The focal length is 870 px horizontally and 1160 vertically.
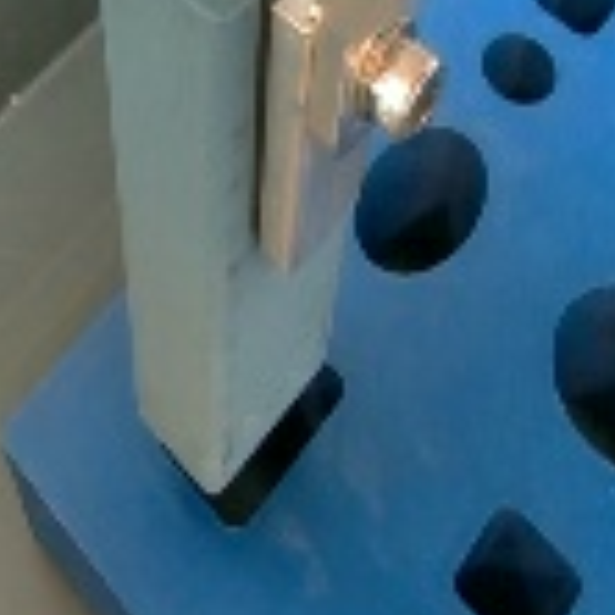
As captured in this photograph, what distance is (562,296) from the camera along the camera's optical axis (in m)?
0.241

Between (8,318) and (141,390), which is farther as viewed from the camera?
(8,318)

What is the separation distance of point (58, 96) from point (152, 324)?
0.181 meters

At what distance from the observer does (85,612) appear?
24.1 cm

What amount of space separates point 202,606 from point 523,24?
0.171 metres

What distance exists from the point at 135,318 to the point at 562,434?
11.3 centimetres

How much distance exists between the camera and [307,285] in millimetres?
166

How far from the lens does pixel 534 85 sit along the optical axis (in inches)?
11.26

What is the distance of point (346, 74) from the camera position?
0.114 m

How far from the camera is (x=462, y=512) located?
0.697 feet

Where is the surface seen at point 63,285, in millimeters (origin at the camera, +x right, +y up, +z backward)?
(-82, 6, -285)

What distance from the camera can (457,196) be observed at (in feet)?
0.897

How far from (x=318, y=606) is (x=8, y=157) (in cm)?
17.9

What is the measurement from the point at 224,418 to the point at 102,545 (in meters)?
0.051

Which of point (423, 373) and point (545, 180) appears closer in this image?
point (423, 373)

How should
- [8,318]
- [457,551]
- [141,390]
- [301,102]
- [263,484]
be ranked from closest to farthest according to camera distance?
[301,102], [141,390], [457,551], [263,484], [8,318]

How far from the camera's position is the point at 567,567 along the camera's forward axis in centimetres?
21.1

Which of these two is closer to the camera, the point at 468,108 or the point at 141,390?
the point at 141,390

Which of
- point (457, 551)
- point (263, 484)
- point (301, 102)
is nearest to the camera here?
point (301, 102)

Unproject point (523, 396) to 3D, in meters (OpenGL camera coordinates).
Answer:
(0.053, -0.017, -0.227)

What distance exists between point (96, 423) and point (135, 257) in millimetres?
69

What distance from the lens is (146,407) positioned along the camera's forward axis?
19.0cm

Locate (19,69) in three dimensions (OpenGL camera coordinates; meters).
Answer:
(-0.108, 0.067, -0.314)
